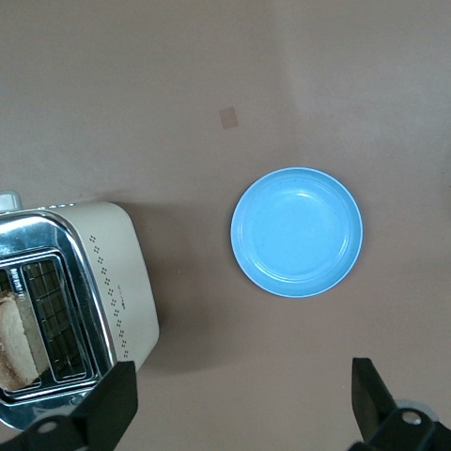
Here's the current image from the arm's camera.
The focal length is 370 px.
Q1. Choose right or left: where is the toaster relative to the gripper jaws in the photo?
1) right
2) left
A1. 2)

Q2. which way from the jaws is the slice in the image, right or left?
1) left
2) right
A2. 1)

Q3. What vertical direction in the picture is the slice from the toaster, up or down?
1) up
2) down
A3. 2)

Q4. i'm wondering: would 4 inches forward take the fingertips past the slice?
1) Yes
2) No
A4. 2)

